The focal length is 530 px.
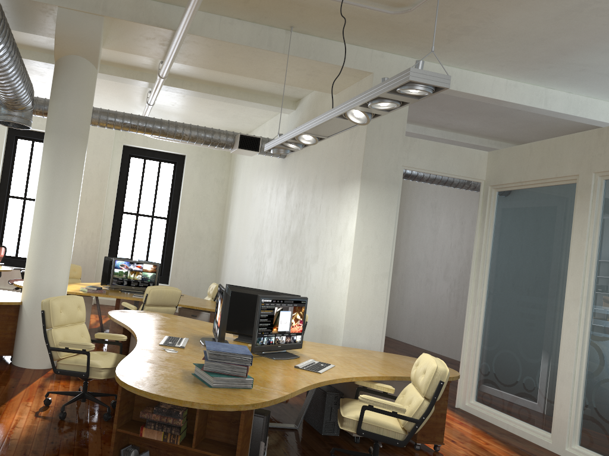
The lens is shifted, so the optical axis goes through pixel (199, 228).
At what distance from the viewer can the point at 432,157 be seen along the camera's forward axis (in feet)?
22.5

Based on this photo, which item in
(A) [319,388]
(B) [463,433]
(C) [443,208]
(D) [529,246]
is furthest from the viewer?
(C) [443,208]

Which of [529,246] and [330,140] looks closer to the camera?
[529,246]

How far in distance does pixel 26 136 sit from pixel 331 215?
828 cm

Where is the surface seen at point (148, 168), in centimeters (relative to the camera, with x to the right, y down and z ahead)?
(-200, -235, 2098)

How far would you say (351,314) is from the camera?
260 inches

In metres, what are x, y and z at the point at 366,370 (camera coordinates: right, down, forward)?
(1.49, 1.27, 4.70)

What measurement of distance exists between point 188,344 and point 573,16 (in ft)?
16.6

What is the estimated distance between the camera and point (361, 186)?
665 centimetres

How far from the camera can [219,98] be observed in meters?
9.24

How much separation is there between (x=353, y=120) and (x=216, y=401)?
2.63 metres

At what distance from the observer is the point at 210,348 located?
11.7ft

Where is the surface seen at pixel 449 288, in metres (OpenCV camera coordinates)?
(5.57, 1.34, 11.73)

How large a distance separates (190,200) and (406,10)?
822 centimetres

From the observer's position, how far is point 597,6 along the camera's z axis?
5.07 metres

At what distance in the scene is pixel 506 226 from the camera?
21.8 feet

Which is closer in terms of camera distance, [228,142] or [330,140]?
[330,140]

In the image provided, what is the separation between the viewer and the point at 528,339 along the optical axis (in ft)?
20.0

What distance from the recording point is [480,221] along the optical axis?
700 cm

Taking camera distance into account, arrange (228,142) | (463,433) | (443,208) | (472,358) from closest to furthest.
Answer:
1. (463,433)
2. (472,358)
3. (228,142)
4. (443,208)

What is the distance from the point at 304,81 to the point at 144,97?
12.8ft

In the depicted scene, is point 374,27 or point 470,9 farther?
point 374,27

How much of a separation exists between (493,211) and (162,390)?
5.60 metres
